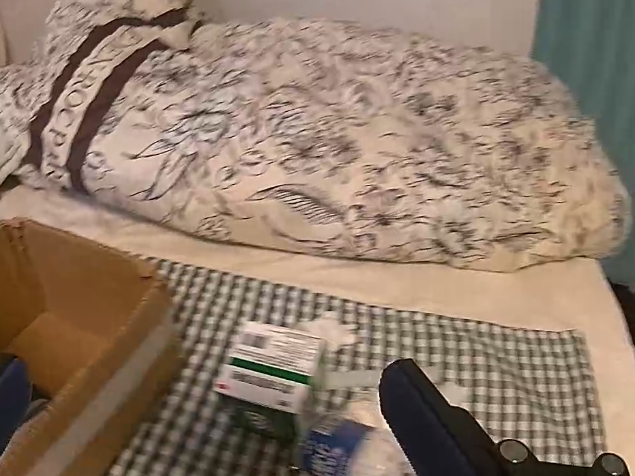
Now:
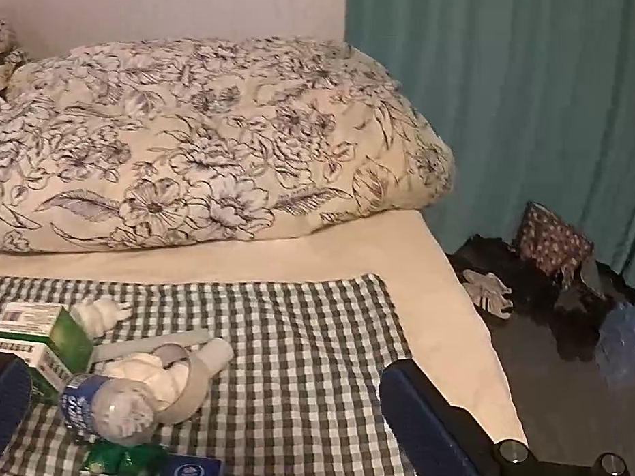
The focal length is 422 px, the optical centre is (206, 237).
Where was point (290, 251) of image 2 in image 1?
[497, 288]
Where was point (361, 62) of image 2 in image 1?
[558, 90]
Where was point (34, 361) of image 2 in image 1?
[294, 405]
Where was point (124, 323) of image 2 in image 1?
[348, 347]
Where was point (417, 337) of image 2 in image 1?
[605, 403]
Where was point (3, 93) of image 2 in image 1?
[191, 54]
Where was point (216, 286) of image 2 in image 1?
[440, 318]
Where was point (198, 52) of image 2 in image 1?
[414, 50]
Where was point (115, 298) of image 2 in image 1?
[334, 315]
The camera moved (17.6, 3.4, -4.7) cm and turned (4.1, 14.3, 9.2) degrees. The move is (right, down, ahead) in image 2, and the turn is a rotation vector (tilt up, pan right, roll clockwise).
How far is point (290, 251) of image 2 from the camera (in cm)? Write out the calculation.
In image 1: (497, 288)
Lens distortion: too large to triangulate
Depth ~ 64.4 cm
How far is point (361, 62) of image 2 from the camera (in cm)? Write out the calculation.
In image 1: (558, 90)
Lens distortion: too large to triangulate
Depth ~ 87.4 cm
